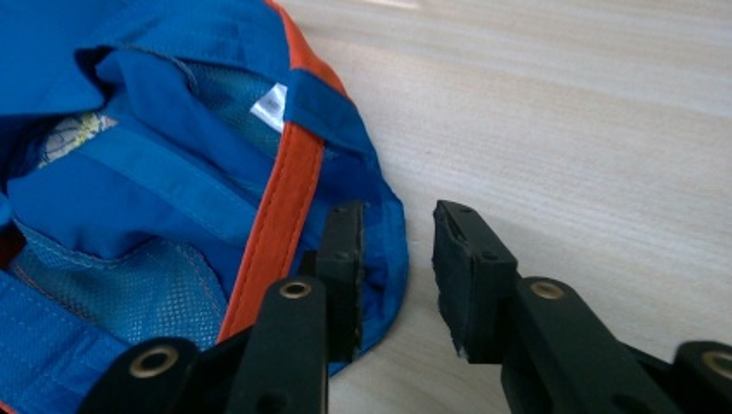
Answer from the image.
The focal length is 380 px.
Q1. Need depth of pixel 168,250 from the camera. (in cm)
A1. Approximately 14 centimetres

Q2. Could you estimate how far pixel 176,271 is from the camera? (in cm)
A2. Approximately 14 centimetres

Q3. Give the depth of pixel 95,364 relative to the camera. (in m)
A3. Approximately 0.13 metres

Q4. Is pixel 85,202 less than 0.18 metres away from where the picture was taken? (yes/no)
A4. Yes

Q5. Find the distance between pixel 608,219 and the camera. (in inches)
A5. Approximately 5 inches

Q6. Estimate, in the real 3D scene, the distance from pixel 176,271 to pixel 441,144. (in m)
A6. Approximately 0.11 metres

